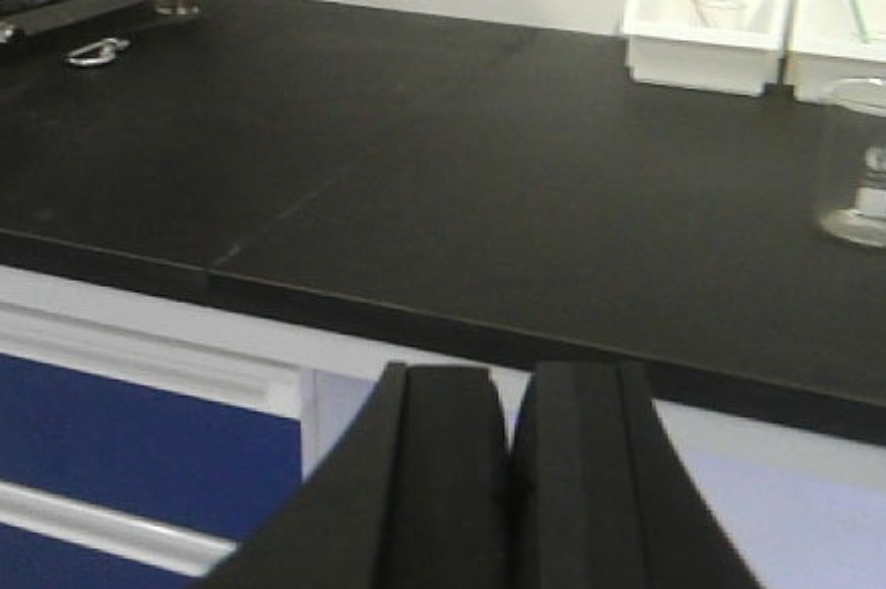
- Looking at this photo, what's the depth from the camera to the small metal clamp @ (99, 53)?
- 39.0 inches
